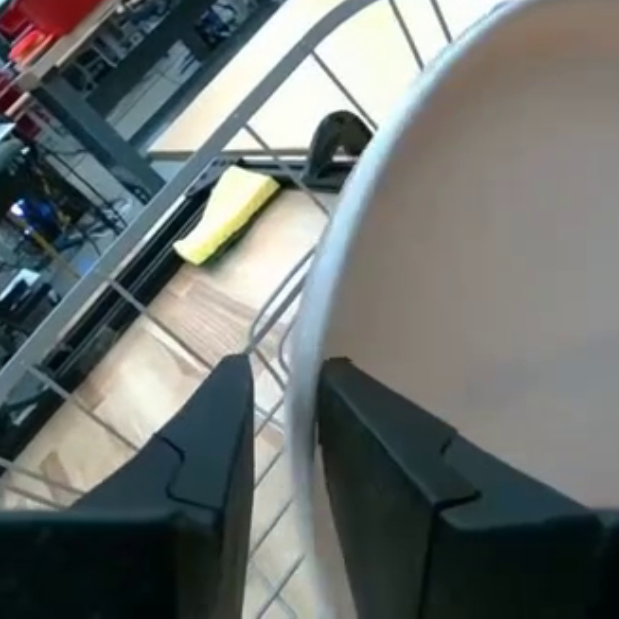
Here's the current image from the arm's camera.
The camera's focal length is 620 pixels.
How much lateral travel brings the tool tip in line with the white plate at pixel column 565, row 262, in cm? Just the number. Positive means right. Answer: 7.3
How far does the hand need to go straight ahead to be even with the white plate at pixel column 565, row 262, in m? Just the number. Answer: 0.051
